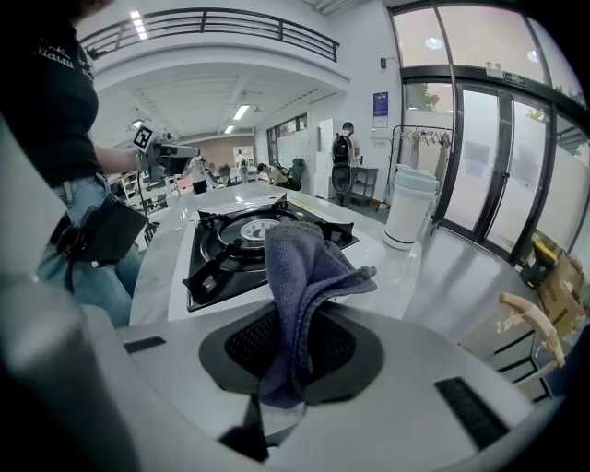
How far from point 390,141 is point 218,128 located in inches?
245.20

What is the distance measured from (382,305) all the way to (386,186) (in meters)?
2.611

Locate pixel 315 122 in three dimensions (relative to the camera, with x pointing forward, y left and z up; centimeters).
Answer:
(302.1, -53.2, 280.8)

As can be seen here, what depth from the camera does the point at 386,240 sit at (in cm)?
29.3

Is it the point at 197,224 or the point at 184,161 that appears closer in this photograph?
the point at 197,224

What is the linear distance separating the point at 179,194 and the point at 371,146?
3.541 metres

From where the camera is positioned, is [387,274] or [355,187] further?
[355,187]

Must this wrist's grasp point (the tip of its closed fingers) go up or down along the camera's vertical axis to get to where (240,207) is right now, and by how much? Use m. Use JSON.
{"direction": "up", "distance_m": 0.107}

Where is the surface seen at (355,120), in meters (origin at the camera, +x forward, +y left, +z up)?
(2.186, -1.182, 2.189)

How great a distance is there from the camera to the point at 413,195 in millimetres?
217

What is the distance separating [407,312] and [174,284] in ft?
0.996

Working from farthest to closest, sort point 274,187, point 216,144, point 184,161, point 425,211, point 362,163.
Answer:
1. point 216,144
2. point 362,163
3. point 274,187
4. point 184,161
5. point 425,211

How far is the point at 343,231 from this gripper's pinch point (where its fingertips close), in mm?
131

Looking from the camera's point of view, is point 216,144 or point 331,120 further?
point 216,144

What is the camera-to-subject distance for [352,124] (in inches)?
74.55

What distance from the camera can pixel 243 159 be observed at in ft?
18.190

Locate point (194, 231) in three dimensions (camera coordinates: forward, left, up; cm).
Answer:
(22.1, 18.1, 0.1)

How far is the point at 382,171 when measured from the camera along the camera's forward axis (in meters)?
2.170

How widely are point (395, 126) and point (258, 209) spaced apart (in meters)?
2.751

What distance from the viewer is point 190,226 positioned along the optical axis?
0.239 m

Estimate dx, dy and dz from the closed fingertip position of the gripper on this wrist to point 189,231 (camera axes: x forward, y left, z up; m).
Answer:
(0.114, 0.185, 0.054)

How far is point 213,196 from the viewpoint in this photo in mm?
763

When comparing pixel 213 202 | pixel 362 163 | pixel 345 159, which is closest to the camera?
pixel 213 202

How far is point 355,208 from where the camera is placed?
2.418 m

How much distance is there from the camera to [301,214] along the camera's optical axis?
0.849 ft

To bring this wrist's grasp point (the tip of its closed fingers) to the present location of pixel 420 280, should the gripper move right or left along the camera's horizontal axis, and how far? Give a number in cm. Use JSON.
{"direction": "right", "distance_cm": 23.4}

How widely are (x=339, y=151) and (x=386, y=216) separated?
4.356ft
